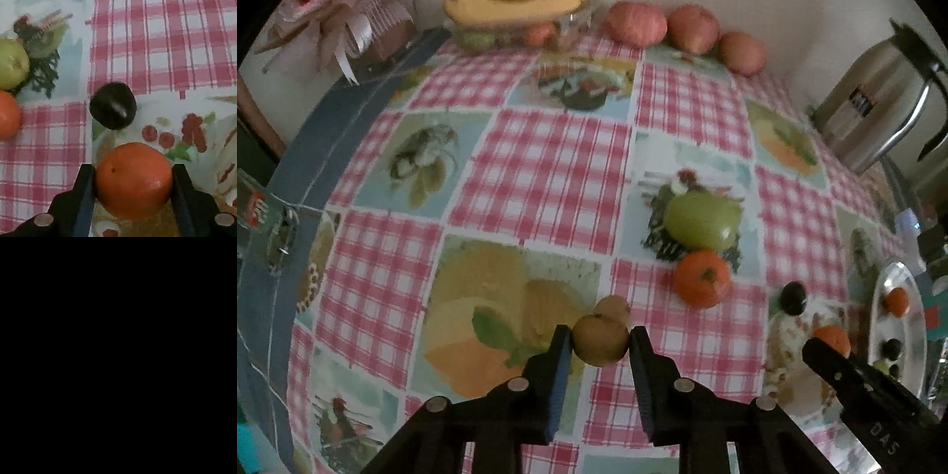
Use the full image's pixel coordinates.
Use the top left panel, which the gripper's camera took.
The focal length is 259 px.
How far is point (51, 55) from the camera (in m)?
0.189
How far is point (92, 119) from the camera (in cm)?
16.4
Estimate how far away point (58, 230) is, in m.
0.076
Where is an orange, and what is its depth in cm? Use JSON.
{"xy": [133, 181], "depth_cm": 10.3}
